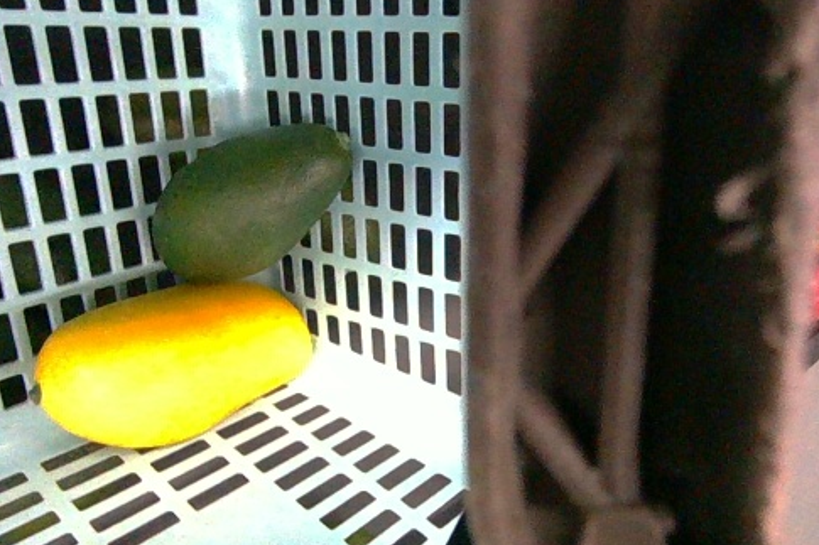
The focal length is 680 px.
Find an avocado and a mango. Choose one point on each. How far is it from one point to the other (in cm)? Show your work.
Avocado: at (250, 199), depth ≈ 27.0 cm
Mango: at (174, 361), depth ≈ 26.3 cm
Gap across the image ≈ 7.0 cm
Depth gap = 27.0 − 26.3 = 0.7 cm
Straight-line distance = √(gap across the image² + depth gap²) = √(7.0² + 0.7²) = 7.0 cm
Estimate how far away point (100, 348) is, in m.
0.250
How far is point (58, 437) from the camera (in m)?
0.281
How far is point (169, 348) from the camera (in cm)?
26.2
